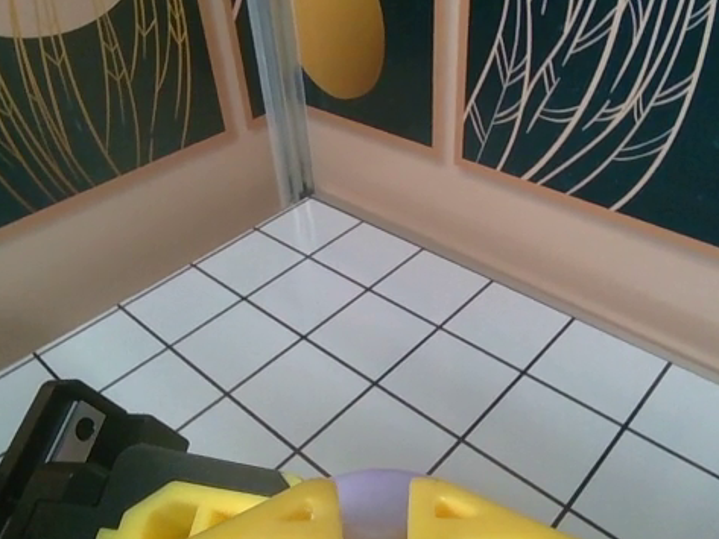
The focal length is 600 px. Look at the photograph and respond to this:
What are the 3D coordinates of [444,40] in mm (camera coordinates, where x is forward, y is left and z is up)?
(618, -87, 233)

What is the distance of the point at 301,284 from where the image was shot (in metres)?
0.693

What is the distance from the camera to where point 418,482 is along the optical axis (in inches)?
3.44

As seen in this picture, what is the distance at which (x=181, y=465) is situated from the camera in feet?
0.430

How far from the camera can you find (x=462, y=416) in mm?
528

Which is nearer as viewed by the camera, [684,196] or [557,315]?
[684,196]

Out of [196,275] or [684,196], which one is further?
[196,275]

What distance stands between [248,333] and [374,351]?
0.138 meters

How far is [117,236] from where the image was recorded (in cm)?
72.4

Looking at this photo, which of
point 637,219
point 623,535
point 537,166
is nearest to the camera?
point 623,535

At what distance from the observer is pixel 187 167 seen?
0.767 metres

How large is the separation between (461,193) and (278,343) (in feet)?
0.893

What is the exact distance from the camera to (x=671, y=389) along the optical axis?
536 millimetres

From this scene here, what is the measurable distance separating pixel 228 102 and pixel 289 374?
15.09 inches

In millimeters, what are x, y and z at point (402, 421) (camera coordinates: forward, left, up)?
(528, -38, -135)

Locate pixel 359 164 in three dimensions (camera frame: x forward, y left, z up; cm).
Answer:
(80.2, 0.0, 13.8)

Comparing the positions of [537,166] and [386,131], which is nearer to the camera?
[537,166]

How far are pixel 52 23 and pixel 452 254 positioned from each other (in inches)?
19.15

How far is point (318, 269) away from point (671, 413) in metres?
0.399

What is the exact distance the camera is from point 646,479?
46.7 centimetres

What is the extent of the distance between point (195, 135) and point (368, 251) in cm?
26.2

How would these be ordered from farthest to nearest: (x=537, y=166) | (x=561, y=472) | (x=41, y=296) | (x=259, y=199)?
(x=259, y=199)
(x=41, y=296)
(x=537, y=166)
(x=561, y=472)

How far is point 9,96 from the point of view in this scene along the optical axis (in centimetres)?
59.0
